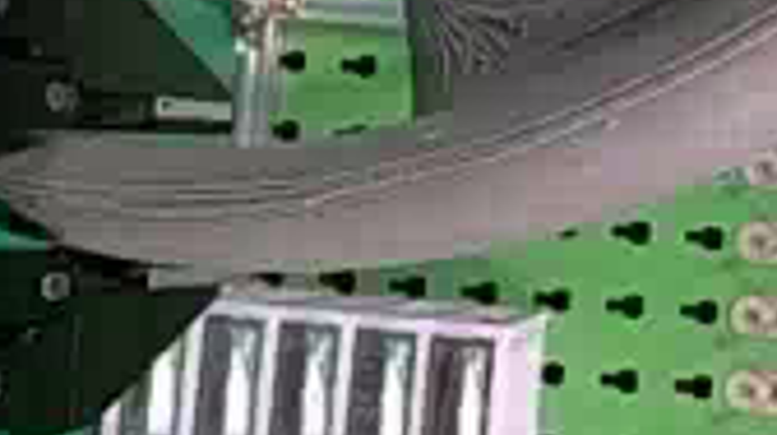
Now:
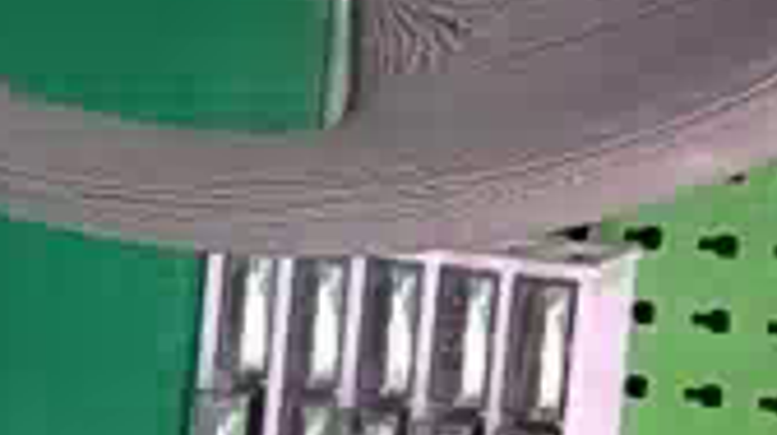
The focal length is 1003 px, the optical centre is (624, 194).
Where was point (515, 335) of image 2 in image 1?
[433, 394]
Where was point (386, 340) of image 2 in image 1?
[300, 404]
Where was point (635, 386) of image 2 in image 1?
out of view
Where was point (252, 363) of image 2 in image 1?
out of view
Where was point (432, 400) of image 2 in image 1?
out of view
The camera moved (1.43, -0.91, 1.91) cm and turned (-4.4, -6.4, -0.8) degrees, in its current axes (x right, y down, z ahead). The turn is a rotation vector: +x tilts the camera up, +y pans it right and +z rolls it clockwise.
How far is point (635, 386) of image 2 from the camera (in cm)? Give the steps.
Match in image 1: out of view, so can't triangulate
Depth ≈ 67.2 cm
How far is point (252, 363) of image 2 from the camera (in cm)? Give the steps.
Match in image 1: out of view, so can't triangulate
Depth ≈ 54.7 cm
